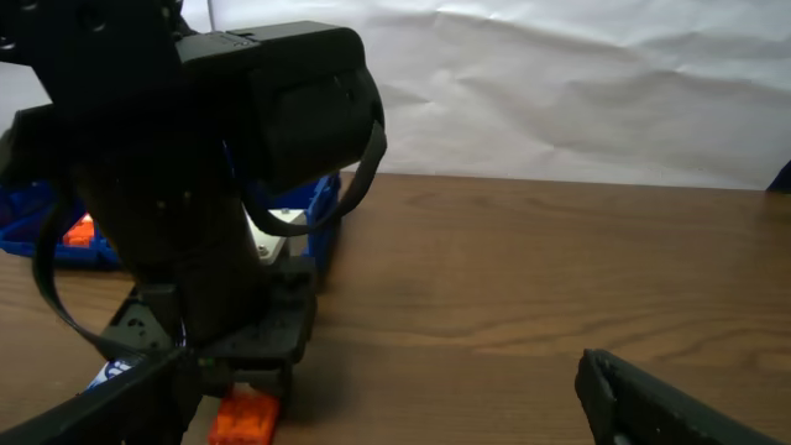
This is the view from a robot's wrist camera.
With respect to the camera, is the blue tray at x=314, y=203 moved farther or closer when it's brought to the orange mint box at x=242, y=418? Closer.
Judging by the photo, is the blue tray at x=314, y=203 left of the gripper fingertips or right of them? Left.
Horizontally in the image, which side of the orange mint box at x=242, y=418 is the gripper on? Right.
